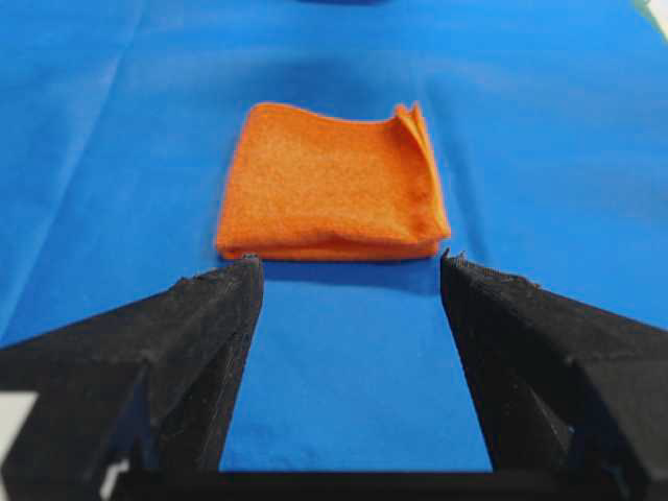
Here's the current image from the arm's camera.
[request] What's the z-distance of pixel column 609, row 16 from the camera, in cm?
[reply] 68.7 cm.
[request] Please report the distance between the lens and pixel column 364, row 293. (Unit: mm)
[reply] 406 mm.
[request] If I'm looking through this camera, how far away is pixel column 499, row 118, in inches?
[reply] 21.4 in.
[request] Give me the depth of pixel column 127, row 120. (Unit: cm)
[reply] 53.7 cm.
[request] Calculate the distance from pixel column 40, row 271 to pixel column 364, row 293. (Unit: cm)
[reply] 20.3 cm.
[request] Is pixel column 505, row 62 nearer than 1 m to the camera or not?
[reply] Yes.
